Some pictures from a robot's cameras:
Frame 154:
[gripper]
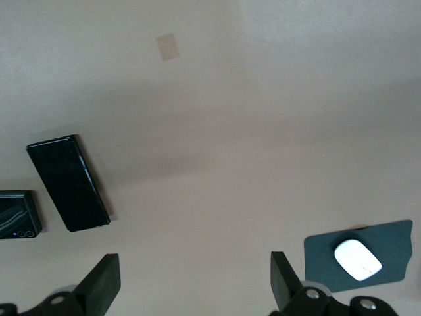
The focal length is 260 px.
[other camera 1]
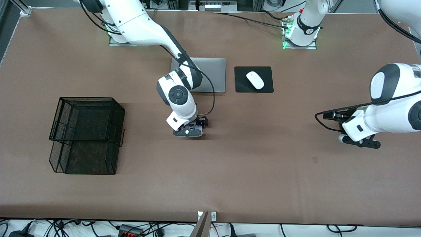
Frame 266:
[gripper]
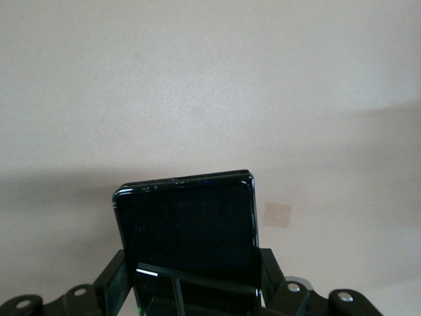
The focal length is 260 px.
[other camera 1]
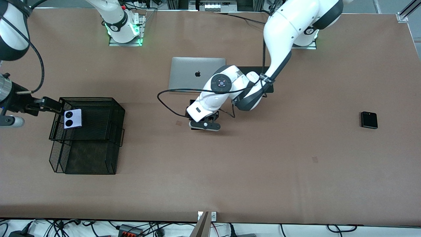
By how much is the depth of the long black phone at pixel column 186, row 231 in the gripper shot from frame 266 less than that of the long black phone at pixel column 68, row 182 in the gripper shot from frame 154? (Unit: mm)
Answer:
257
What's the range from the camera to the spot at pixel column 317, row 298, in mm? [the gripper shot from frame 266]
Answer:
108
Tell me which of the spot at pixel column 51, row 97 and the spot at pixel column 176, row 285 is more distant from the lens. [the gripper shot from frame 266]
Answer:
spot at pixel column 51, row 97
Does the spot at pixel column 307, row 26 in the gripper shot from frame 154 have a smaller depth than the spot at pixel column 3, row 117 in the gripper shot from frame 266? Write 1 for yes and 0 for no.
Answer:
0
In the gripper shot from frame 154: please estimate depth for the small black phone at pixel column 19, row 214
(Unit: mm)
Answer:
405
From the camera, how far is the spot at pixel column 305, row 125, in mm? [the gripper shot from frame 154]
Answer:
385
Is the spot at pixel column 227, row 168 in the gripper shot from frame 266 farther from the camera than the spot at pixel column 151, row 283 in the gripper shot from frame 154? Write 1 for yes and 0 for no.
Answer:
0
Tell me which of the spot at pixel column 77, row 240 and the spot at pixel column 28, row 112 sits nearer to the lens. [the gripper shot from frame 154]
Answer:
spot at pixel column 28, row 112
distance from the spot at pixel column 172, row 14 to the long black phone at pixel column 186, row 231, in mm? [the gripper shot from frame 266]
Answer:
189
